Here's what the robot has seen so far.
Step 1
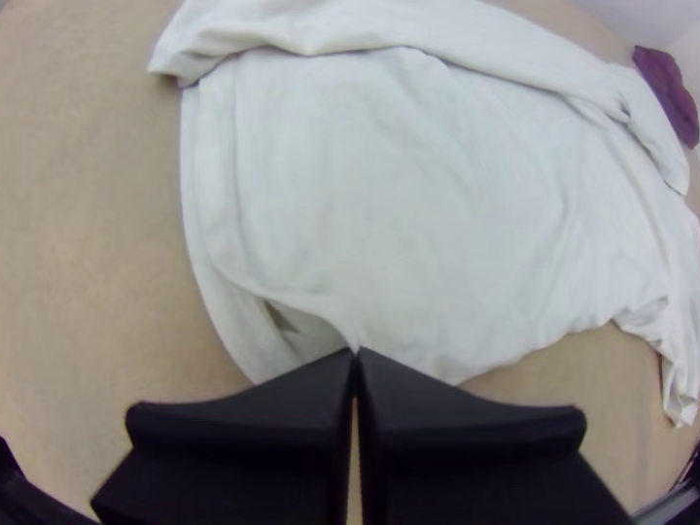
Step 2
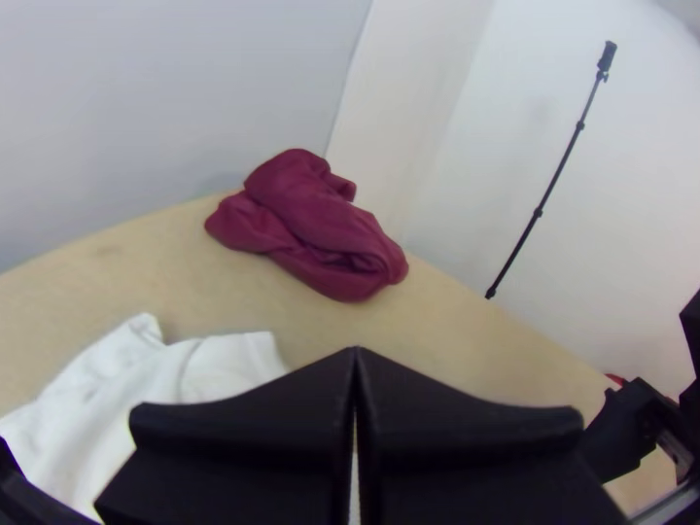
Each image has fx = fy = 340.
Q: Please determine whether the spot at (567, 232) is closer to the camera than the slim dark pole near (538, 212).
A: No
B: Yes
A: A: No
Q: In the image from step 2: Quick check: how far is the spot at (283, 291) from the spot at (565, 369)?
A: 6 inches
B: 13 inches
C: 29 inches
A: B: 13 inches
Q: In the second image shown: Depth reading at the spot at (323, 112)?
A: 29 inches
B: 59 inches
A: A: 29 inches
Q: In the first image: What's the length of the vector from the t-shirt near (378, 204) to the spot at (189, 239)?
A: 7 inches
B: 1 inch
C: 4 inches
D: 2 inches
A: C: 4 inches
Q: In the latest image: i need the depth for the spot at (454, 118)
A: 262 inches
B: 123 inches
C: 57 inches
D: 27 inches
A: C: 57 inches
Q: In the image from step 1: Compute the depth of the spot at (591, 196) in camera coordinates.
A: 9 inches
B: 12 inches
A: A: 9 inches
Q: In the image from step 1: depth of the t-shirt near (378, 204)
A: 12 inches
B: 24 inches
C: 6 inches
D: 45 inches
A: C: 6 inches
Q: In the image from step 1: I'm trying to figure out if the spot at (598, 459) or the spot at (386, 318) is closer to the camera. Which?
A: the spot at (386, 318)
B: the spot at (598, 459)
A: A: the spot at (386, 318)
